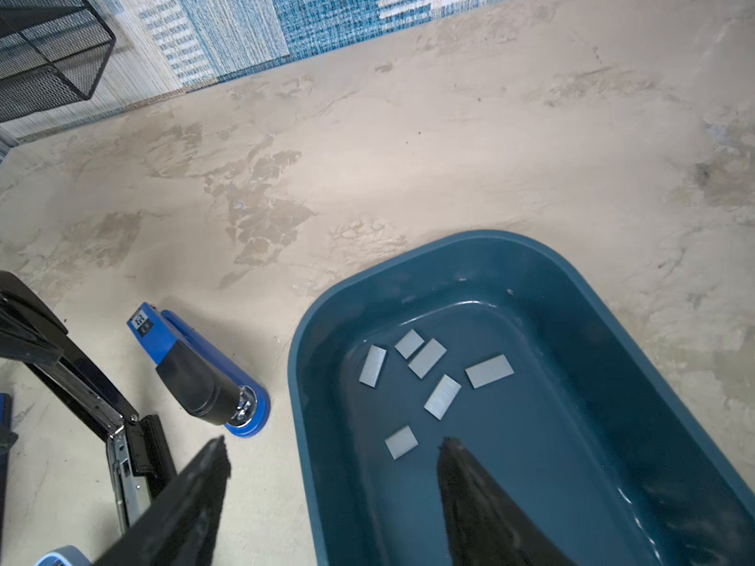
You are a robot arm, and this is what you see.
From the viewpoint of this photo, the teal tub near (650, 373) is 14 centimeters away.
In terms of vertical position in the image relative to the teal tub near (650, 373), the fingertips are further down.
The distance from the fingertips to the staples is 14 centimeters.
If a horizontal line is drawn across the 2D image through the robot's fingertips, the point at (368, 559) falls below it.
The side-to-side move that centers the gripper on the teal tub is 14 centimeters right.
